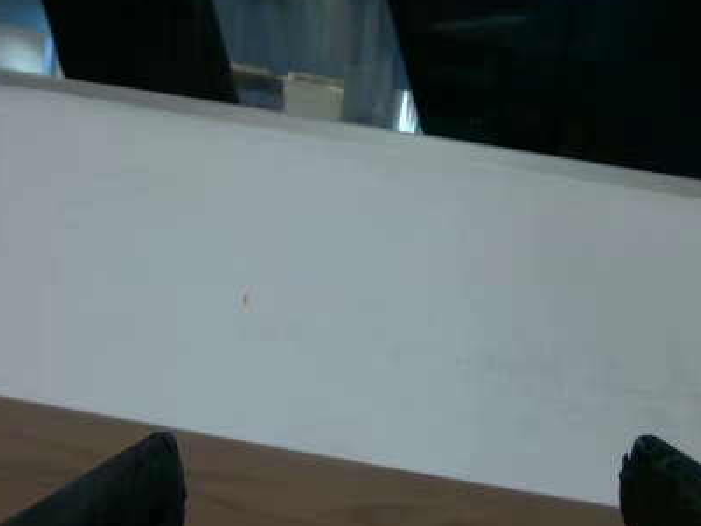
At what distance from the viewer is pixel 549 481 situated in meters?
0.622

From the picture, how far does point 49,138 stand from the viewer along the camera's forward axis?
63.5cm

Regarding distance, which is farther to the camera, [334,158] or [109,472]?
[334,158]

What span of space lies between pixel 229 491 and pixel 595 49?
597mm

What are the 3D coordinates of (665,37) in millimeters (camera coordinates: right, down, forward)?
(344, -247, 588)

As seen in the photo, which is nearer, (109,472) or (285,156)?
(109,472)

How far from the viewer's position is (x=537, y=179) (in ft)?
1.905

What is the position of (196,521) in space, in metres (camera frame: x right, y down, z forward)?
(-0.134, 0.228, 0.511)

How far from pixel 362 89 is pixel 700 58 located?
0.373 meters

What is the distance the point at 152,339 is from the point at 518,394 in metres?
0.410

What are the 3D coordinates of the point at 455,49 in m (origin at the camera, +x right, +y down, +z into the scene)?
(0.115, -0.233, 0.613)

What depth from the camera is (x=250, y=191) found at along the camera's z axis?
0.617 m

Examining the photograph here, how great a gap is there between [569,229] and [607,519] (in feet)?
1.044

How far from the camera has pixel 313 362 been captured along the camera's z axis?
635 mm

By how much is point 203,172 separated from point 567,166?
1.263 ft

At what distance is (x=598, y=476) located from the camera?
615 millimetres

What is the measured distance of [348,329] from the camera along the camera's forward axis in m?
0.625

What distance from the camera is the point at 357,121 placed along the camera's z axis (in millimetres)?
635

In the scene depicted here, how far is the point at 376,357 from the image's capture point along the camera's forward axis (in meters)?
0.626

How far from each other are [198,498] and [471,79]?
510 mm
